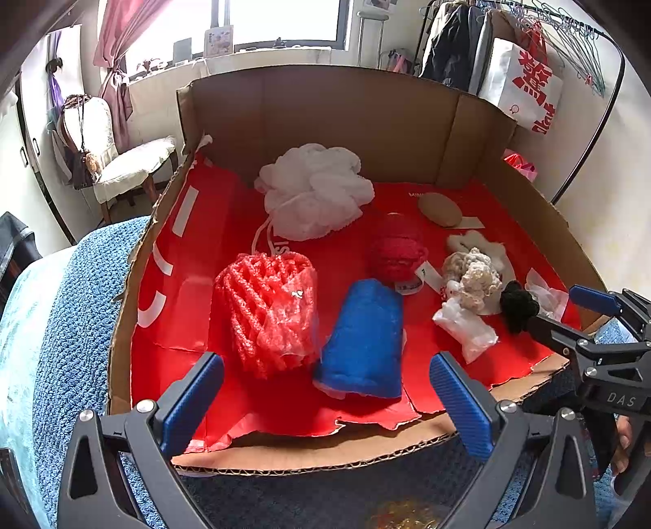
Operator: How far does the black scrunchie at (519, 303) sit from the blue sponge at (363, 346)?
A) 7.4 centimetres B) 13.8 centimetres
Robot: B
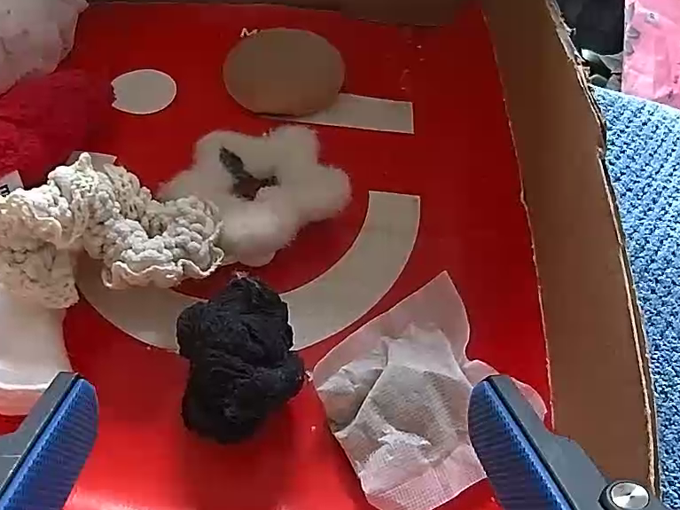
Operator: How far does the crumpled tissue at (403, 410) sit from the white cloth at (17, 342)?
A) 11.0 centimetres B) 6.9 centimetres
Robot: A
